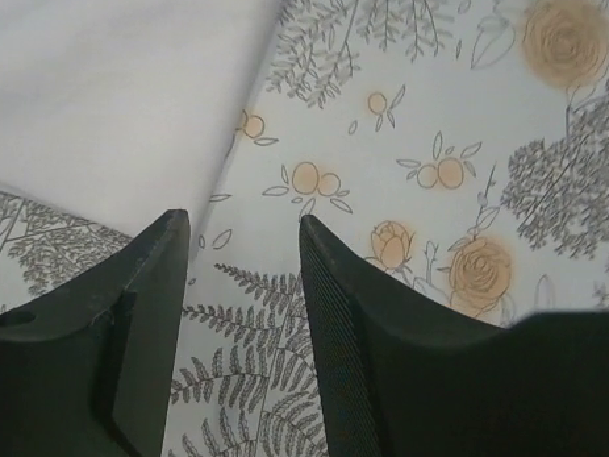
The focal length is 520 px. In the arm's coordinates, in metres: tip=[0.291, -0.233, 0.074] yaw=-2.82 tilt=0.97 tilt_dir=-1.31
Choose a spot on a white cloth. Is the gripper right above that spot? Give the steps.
White cloth: at (54, 8)
Spot straight below the gripper: (229, 219)
Error right in the picture: about -0.070 m
Error up in the picture: about 0.082 m
Picture right, in the arm's axes = (cos(yaw), sin(yaw)) = (cos(-2.82), sin(-2.82)) = (-0.949, -0.316)
Picture up, in the arm's axes = (-sin(yaw), cos(yaw)) = (0.316, -0.949)
Move = error right * picture right + error up * picture up = -0.070 * (-0.949, -0.316) + 0.082 * (0.316, -0.949) = (0.092, -0.056) m
New position = tip + move = (0.291, -0.233) + (0.092, -0.056) = (0.383, -0.289) m
Length of the move = sqrt(0.092^2 + (-0.056)^2) = 0.108 m
Lined up (within 0.02 m)? 0.108 >= 0.02, so no
